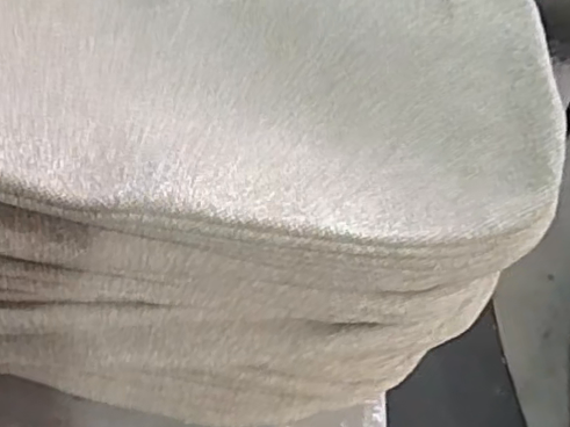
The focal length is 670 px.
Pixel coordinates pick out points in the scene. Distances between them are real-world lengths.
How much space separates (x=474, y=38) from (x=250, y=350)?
0.716ft

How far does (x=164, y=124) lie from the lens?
0.368 m

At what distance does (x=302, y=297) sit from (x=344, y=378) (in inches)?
4.76

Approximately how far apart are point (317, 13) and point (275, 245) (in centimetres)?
17.7

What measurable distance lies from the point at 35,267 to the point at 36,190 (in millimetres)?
65

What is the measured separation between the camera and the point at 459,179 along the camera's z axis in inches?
14.15

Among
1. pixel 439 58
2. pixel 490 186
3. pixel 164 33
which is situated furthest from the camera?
pixel 164 33

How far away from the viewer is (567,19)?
171.3 centimetres

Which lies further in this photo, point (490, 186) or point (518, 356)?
point (518, 356)

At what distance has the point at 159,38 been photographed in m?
0.433

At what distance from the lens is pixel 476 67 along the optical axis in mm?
385

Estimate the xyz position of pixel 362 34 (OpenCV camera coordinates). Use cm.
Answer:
(4.6, -10.8, 40.7)

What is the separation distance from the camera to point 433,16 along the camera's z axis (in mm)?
404

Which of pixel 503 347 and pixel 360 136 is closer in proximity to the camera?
pixel 360 136

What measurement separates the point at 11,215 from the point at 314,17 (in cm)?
22.1

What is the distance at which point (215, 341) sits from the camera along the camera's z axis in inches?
14.98

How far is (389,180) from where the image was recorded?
1.182ft

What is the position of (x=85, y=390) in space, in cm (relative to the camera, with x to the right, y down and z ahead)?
(-14.9, 13.1, 49.1)

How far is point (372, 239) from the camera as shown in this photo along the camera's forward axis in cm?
31.8

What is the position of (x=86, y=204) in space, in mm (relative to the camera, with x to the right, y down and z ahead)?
(-90, -4, 297)

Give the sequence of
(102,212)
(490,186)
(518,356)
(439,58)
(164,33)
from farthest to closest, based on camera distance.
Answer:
1. (518,356)
2. (164,33)
3. (439,58)
4. (490,186)
5. (102,212)

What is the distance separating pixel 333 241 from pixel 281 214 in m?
0.027

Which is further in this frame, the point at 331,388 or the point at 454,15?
the point at 331,388
